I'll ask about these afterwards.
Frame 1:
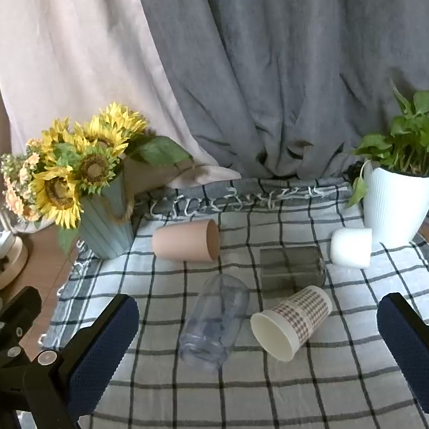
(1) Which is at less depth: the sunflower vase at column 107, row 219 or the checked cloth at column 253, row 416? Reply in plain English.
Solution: In the depth comparison of the sunflower vase at column 107, row 219 and the checked cloth at column 253, row 416, the closer one is the checked cloth.
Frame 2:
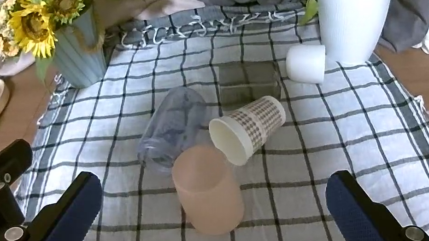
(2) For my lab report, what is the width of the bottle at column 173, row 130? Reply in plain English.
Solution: The breadth of the bottle at column 173, row 130 is about 8.4 cm.
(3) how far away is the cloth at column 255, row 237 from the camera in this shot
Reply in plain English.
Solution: The distance between the camera and the cloth at column 255, row 237 comes out to 30.7 cm.
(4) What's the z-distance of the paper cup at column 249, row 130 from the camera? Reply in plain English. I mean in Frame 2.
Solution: From the lens, the paper cup at column 249, row 130 is about 36.2 cm away.
